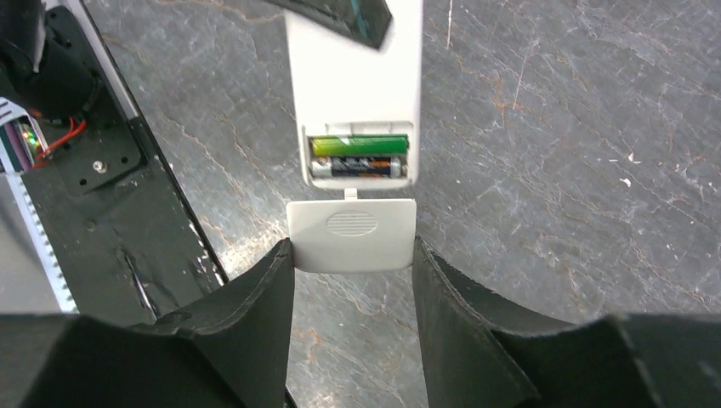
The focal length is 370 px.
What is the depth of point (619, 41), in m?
0.367
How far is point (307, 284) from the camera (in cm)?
31.4
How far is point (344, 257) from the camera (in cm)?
14.5
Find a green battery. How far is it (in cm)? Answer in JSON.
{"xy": [369, 144], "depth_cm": 15.9}
